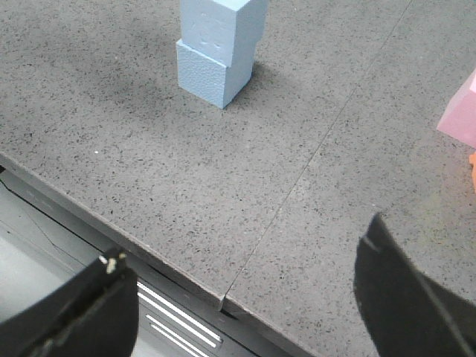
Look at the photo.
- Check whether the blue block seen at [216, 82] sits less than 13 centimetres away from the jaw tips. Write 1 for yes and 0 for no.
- 0
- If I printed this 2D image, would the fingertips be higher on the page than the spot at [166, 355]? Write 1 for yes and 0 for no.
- 1
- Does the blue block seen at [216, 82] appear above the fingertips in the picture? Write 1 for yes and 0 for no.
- 1
